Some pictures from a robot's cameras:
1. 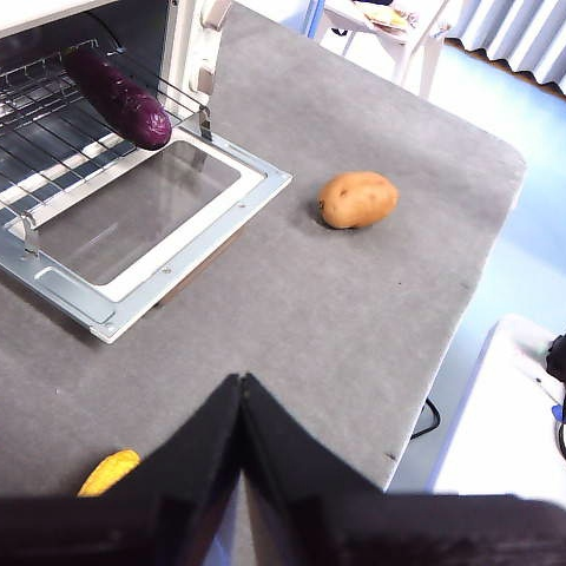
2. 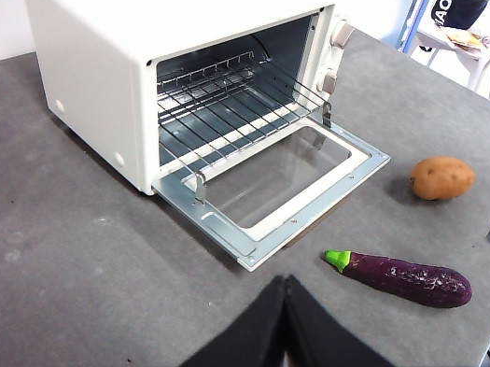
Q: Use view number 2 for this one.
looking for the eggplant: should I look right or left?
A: Right.
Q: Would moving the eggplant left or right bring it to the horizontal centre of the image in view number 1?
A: Right.
